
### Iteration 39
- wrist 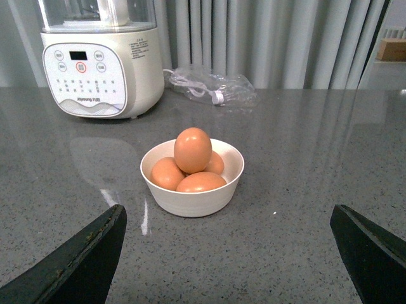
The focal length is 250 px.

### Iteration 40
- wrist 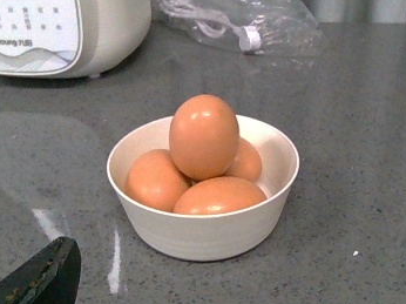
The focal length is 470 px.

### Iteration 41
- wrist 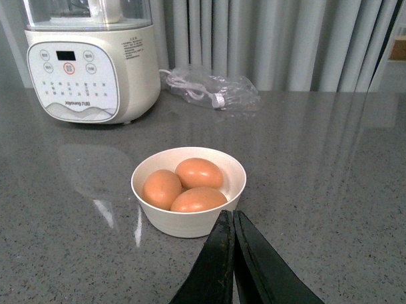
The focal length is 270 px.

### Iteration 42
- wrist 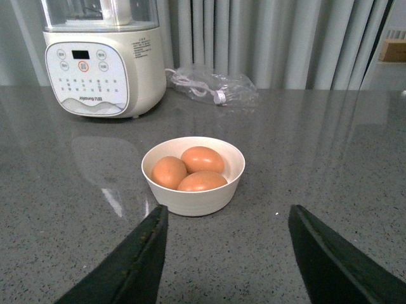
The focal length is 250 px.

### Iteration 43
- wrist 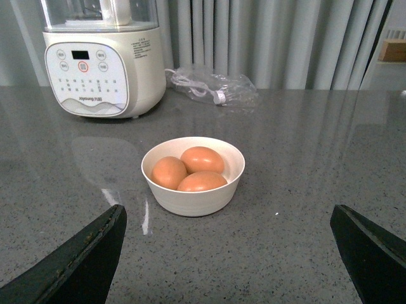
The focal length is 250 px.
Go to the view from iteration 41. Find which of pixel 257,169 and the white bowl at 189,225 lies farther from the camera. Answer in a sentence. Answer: My answer is pixel 257,169.
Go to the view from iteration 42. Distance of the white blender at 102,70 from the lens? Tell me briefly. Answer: Roughly 43.4 centimetres.
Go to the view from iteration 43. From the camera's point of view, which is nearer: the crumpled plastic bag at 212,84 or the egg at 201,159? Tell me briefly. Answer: The egg.
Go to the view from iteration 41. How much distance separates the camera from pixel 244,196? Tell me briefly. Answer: About 31.9 centimetres from the camera.
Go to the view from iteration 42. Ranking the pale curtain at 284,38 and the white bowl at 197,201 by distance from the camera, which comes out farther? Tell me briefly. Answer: The pale curtain, I'd say.
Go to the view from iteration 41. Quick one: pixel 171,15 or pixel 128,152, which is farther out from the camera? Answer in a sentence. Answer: Pixel 171,15 is more distant.
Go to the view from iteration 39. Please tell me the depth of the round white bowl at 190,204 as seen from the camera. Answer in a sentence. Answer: That's 25.5 centimetres.
